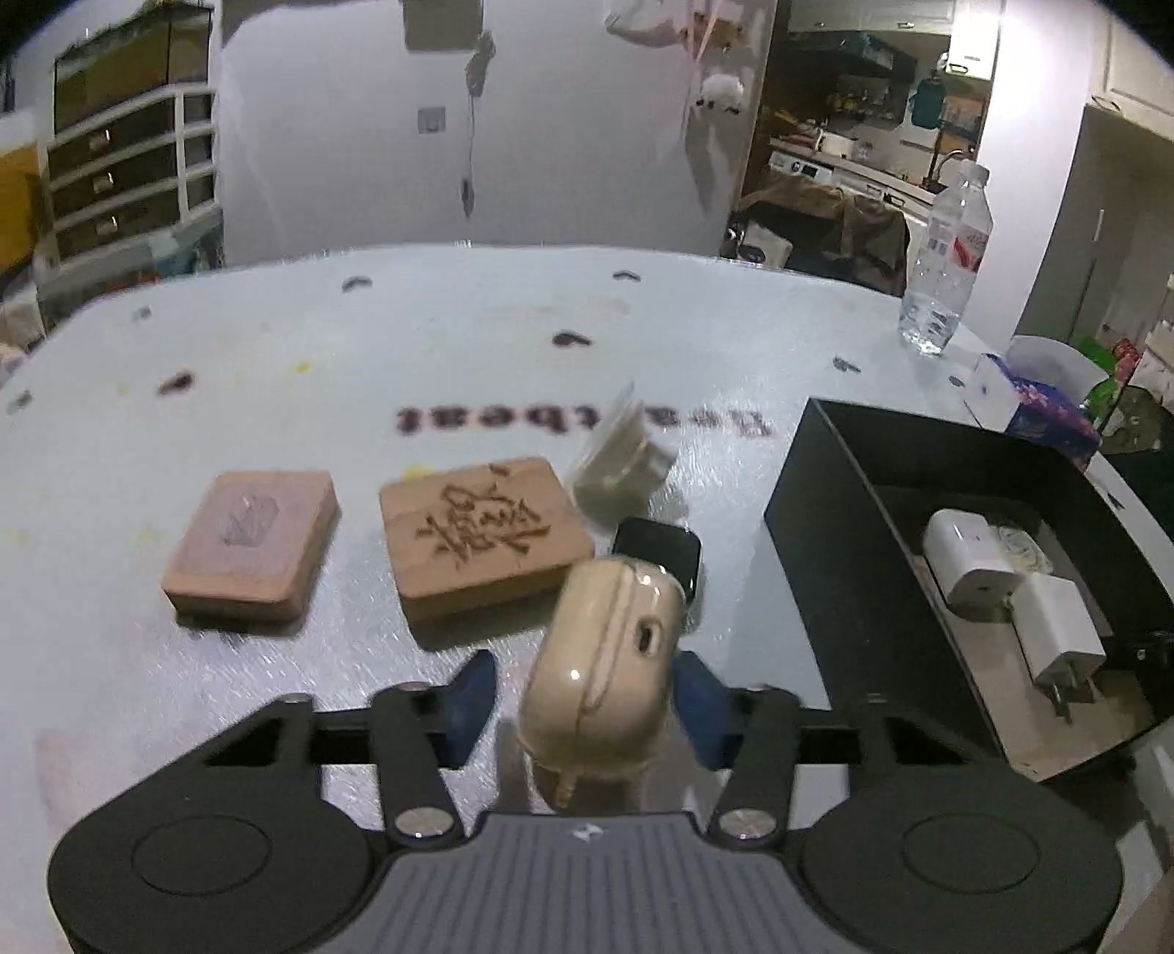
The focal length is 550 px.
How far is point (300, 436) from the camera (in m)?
0.27
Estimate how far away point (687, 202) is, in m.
1.02
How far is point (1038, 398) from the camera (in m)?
0.32
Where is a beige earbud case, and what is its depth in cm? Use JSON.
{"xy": [599, 684], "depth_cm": 13.9}
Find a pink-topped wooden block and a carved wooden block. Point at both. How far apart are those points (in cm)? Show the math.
Pink-topped wooden block: pixel (249, 547), depth ≈ 18.8 cm
Carved wooden block: pixel (484, 539), depth ≈ 20.1 cm
Gap in the image plane ≈ 9.6 cm
Depth gap = 20.1 - 18.8 = 1.3 cm
Straight-line distance = sqrt(gap in the image plane^2 + depth gap^2) = sqrt(9.6^2 + 1.3^2) = 9.7 cm
